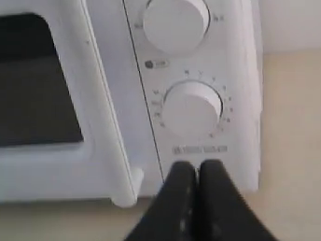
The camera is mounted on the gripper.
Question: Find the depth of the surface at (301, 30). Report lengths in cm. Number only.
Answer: 64.2

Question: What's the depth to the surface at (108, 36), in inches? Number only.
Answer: 13.5

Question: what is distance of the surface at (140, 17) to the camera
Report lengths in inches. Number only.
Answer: 12.9

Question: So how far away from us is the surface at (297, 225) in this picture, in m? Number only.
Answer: 0.380

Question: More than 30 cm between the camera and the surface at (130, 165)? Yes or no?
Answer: yes

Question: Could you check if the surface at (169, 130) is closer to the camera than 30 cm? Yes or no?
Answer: no

